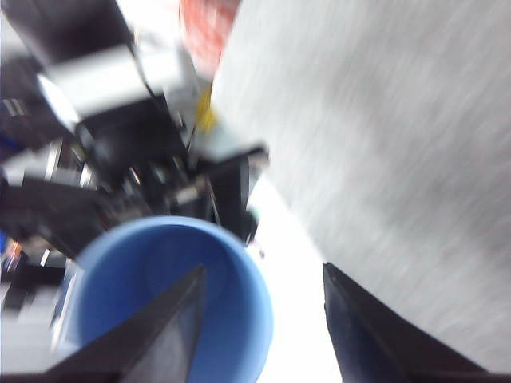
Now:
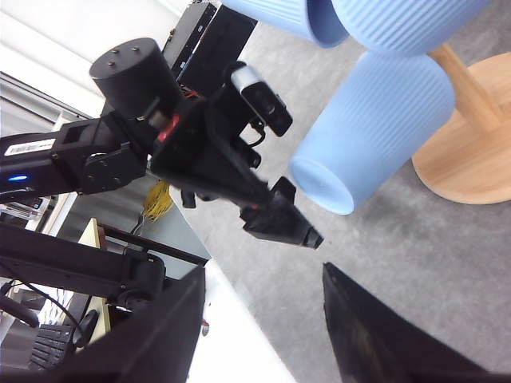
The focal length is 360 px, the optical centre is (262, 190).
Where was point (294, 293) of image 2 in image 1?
[361, 216]
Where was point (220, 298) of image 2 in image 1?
[276, 219]
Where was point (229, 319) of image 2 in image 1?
[287, 242]
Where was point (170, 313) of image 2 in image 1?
on the gripper
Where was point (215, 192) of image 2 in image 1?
moved
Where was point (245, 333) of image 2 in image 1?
[306, 259]
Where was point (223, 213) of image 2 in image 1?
[271, 123]
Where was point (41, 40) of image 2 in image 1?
out of view
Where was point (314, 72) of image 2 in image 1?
out of view
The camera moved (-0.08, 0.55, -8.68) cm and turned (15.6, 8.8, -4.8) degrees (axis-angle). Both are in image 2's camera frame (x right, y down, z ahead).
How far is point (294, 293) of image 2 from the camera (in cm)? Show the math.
Match in image 1: (361, 216)
Lens distortion: small
Without the rotation = (361, 216) rotated by (-15.6, -8.8, 4.8) degrees = (301, 323)
Shift in y = 323 - 293 = 30 px
Pixels from centre = 323 - 190 = 133 px
Depth = (focal length * move down - pixels from centre * move ahead) / shift = (360 * 0.55 - 133 * (-8.68)) / 30 = (198 - (-1154.44)) / 30 = 1352.44 / 30 = 45.1 cm
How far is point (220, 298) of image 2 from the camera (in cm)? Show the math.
Match in image 1: (276, 219)
Lens distortion: small
Without the rotation = (276, 219) rotated by (-15.6, -8.8, 4.8) degrees = (212, 322)
Shift in y = 322 - 298 = 24 px
Pixels from centre = 322 - 190 = 132 px
Depth = (focal length * move down - pixels from centre * move ahead) / shift = (360 * 0.55 - 132 * (-8.68)) / 24 = (198 - (-1145.76)) / 24 = 1343.76 / 24 = 56.0 cm
